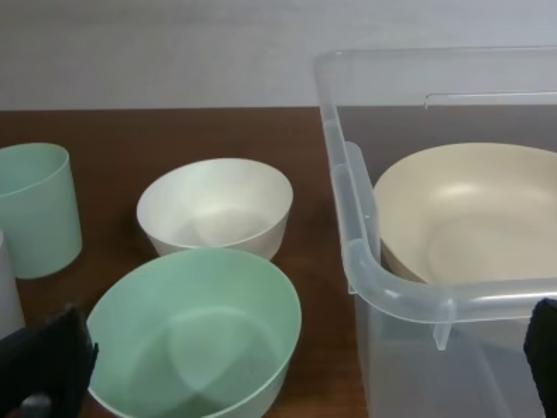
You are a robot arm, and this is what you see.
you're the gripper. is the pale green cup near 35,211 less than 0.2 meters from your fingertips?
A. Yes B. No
B
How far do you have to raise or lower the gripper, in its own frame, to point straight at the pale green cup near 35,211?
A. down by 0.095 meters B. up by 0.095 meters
A
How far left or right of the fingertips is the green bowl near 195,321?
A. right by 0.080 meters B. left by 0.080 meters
B
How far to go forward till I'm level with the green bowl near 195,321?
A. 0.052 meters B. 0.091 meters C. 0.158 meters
C
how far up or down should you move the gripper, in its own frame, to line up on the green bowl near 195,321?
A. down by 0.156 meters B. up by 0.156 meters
A
